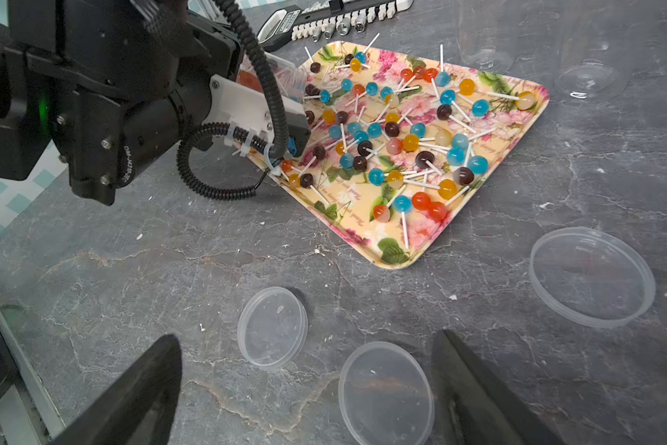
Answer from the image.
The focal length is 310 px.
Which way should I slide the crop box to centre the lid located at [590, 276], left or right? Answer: right
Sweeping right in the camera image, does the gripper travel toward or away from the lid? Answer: toward
